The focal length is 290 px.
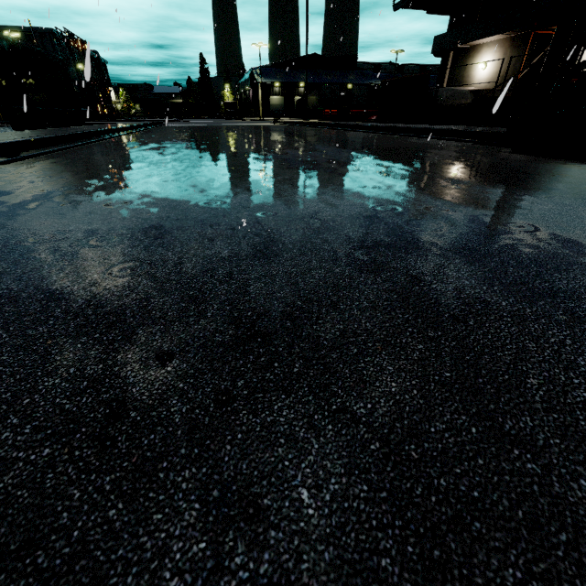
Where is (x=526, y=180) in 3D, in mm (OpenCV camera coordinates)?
(2809, -1347, 3518)

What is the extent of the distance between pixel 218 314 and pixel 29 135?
11023mm

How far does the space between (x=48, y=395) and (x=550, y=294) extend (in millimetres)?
1931

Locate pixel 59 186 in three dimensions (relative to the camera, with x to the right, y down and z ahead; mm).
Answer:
(-2726, -1243, 3414)

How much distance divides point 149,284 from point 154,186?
2479 millimetres

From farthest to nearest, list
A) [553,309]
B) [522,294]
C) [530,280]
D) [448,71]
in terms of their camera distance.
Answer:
[448,71] → [530,280] → [522,294] → [553,309]

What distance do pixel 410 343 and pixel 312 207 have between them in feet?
5.93

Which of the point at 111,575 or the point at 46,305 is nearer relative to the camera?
the point at 111,575

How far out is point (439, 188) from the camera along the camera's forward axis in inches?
126

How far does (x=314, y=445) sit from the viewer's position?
71 cm

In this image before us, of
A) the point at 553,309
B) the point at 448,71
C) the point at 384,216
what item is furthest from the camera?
the point at 448,71

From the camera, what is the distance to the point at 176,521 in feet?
1.91

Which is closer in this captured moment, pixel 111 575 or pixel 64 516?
pixel 111 575

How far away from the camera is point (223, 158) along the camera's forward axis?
5512 mm

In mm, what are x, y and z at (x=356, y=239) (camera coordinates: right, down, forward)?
(411, -346, 1895)

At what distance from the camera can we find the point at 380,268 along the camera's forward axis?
1.53 metres

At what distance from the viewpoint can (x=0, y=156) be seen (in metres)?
5.48

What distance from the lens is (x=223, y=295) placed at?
1.31m

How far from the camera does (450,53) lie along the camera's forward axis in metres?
22.1

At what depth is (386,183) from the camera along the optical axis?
135 inches

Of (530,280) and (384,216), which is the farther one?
(384,216)

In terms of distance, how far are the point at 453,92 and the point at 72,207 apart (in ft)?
70.5

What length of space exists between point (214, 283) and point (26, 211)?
91.1 inches
